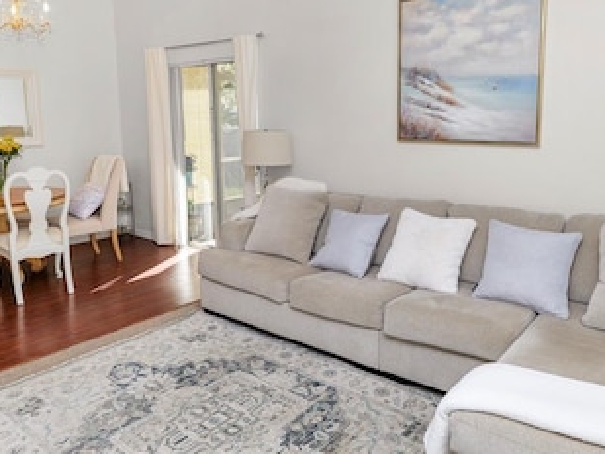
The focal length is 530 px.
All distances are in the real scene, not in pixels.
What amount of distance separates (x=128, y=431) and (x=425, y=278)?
5.38ft

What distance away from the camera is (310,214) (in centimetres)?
356

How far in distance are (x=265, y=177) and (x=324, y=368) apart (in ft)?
6.76

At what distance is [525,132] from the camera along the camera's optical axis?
3.18m

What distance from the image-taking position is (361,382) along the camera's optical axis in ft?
9.14

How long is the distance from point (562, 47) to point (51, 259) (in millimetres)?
4738

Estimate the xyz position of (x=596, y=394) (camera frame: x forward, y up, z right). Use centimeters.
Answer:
(172, -54, 97)

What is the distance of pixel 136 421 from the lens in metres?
2.52

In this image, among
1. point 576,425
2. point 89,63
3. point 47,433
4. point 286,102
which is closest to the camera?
point 576,425

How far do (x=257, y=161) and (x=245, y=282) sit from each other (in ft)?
3.95

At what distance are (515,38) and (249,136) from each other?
2109 mm

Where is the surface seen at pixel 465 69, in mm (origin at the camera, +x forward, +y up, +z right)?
(3347, 1051, 1082)

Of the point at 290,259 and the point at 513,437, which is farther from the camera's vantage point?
the point at 290,259

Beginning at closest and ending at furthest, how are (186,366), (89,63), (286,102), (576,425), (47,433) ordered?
1. (576,425)
2. (47,433)
3. (186,366)
4. (286,102)
5. (89,63)

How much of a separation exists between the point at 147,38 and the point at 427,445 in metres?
4.96

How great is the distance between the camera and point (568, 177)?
3078 millimetres

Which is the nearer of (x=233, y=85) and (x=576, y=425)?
(x=576, y=425)

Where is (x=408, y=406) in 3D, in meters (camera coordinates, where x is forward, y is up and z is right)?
(2.56, -0.84, 0.51)

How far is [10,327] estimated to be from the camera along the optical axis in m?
3.65

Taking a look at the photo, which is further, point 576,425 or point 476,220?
point 476,220

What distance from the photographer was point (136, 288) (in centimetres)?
438

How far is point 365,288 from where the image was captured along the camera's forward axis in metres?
2.91

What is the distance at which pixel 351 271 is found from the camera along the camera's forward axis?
10.5 feet
